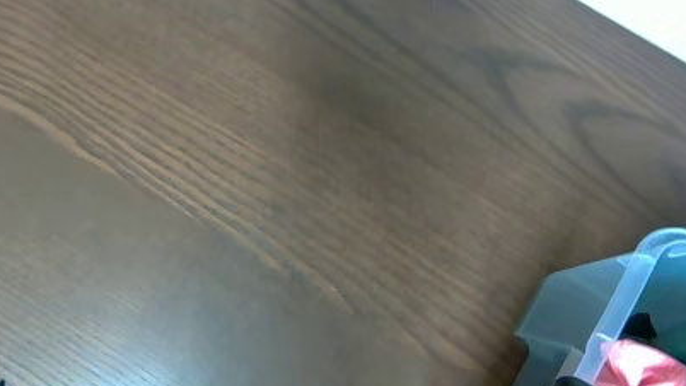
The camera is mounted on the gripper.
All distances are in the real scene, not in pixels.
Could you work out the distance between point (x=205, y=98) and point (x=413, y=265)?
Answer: ~22.4 cm
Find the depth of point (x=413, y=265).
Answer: ~47.5 cm
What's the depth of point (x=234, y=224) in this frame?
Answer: ~44.7 cm
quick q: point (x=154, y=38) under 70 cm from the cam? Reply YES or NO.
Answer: YES
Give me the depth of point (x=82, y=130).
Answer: ~43.1 cm
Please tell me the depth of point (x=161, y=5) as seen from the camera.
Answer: ~46.4 cm
